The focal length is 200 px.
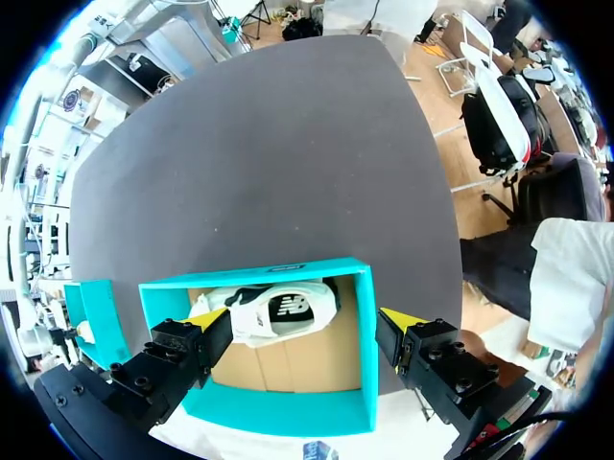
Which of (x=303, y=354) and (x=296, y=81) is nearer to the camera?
(x=303, y=354)

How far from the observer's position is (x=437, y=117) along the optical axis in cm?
106.2

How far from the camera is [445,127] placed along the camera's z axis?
1053mm

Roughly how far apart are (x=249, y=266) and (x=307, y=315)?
0.148m

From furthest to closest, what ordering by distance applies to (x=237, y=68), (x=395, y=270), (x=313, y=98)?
1. (x=237, y=68)
2. (x=313, y=98)
3. (x=395, y=270)

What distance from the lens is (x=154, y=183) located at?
16.81 inches

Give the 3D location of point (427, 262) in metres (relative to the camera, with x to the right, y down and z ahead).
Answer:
(0.237, 0.053, 0.340)

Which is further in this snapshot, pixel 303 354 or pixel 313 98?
pixel 313 98

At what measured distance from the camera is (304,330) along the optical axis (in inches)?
10.31

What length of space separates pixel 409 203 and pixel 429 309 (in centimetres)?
21.6

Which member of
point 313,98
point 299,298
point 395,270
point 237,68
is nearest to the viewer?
point 299,298

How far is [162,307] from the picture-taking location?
30.2 centimetres

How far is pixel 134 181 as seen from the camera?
44.2 centimetres

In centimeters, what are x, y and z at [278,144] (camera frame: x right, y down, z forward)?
(-5.4, -18.7, 38.7)

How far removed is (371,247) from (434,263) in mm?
137

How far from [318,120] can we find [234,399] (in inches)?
25.14

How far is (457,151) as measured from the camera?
3.361 ft

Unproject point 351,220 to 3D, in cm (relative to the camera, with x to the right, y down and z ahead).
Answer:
(8.5, -2.5, 36.2)

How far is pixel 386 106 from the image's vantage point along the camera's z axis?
364 mm

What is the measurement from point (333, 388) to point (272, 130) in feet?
1.866

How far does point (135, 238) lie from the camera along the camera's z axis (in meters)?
0.429

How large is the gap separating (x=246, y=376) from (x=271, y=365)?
76 millimetres
